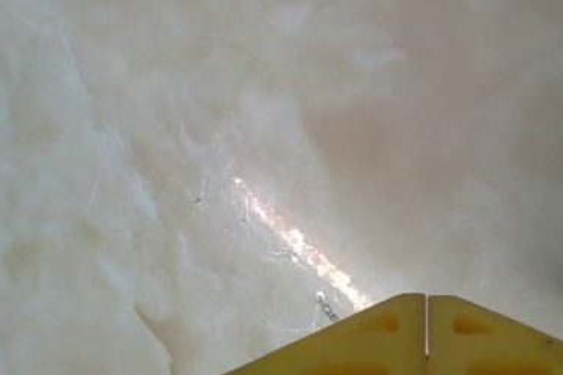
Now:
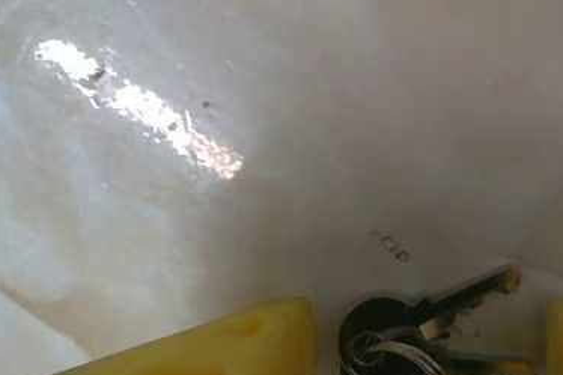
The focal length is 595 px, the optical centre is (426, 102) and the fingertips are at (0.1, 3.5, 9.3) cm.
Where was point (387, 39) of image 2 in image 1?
[334, 191]
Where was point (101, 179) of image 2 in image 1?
[191, 256]
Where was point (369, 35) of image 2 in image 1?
[326, 188]
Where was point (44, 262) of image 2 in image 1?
[159, 298]
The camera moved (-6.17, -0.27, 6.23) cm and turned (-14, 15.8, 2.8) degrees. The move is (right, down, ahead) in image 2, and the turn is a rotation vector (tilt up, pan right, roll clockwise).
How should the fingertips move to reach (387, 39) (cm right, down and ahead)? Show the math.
Same point in image 1: (334, 191)
Lens distortion: small
With the camera's turn undone = (334, 191) rotated by (14, -15.8, -2.8) degrees = (156, 54)
Parallax in x = 156 - 387 = -231 px
Pixels from centre = 156 - 426 = -270 px
Depth = (focal length * move right - pixels from centre * move ahead) / parallax = (595 * (-6.17) - (-270) * 6.23) / (-231) = (-3671.15 - (-1682.1)) / (-231) = -1989.05 / (-231) = 8.6 cm
Right of the camera = (x - centre x) * depth / focal length = (387 - 426) * 8.6 / 595 = -0.6 cm
Down from the camera = (y - centre y) * depth / focal length = (39 - 102) * 8.6 / 595 = -0.9 cm
Offset = (right, down, depth) - fingertips = (-0.6, -0.9, 8.6) - (0.1, 3.5, 9.3) = (-0.7, -4.4, -0.7) cm
Would closing now pinch that exact spot? no
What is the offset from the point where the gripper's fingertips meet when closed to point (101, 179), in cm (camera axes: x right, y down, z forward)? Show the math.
Same point in image 1: (191, 256)
Lens distortion: small
With the camera's turn undone = (191, 256) rotated by (14, -15.8, -2.8) degrees = (-8, 136)
Parallax in x = -8 - 101 = -109 px
Pixels from centre = -8 - 426 = -434 px
Depth = (focal length * move right - pixels from centre * move ahead) / parallax = (595 * (-6.17) - (-434) * 6.23) / (-109) = (-3671.15 - (-2703.82)) / (-109) = -967.33 / (-109) = 8.9 cm
Right of the camera = (x - centre x) * depth / focal length = (101 - 426) * 8.9 / 595 = -4.9 cm
Down from the camera = (y - centre y) * depth / focal length = (179 - 102) * 8.9 / 595 = 1.2 cm
Offset = (right, down, depth) - fingertips = (-4.9, 1.2, 8.9) - (0.1, 3.5, 9.3) = (-5.0, -2.3, -0.4) cm
Would closing now pinch that exact spot? no
